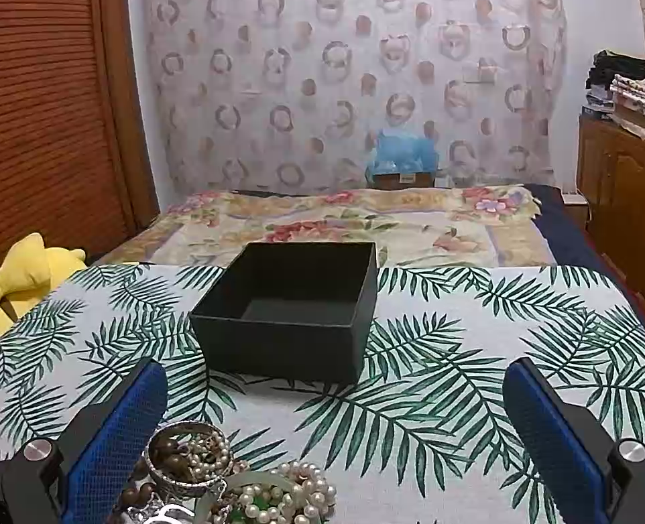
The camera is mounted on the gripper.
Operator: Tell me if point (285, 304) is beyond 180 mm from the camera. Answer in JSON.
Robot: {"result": true}
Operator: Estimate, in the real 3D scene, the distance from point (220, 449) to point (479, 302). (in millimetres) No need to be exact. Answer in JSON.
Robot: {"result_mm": 262}
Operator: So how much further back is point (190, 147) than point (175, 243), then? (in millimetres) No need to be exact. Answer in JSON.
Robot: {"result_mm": 1058}
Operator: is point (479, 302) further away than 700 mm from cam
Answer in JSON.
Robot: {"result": false}
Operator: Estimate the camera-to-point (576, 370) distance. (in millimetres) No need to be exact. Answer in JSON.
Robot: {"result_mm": 268}
